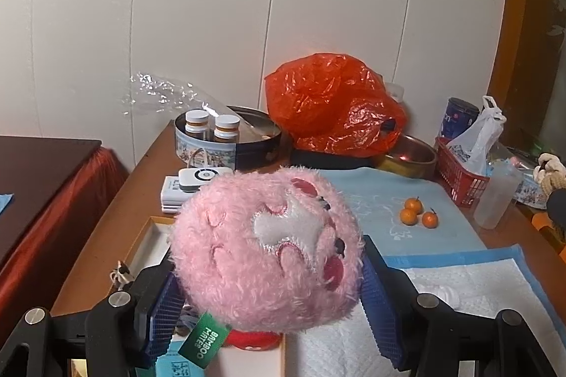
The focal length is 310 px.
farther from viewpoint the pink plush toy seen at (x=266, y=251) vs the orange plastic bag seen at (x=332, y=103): The orange plastic bag
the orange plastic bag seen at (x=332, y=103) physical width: 22.5 centimetres
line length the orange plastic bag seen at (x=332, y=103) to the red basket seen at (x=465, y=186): 36.7 centimetres
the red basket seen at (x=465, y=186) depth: 60.9 centimetres
